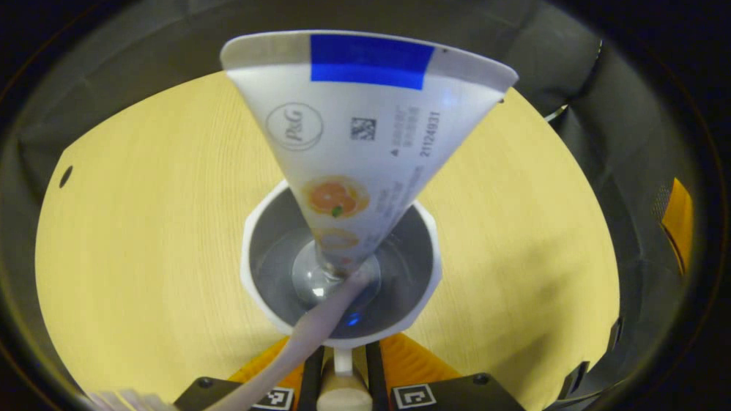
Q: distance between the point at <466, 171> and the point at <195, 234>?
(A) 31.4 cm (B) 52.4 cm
(A) 31.4 cm
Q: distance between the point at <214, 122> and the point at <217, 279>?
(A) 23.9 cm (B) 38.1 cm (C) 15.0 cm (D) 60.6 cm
(A) 23.9 cm
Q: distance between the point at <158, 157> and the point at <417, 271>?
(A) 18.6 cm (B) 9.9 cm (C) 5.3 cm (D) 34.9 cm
(D) 34.9 cm
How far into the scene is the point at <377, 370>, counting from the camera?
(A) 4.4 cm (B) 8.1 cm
(B) 8.1 cm
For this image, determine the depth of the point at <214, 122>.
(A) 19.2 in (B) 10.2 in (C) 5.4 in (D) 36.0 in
(B) 10.2 in
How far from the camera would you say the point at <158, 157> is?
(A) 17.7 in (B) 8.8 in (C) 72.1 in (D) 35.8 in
(B) 8.8 in
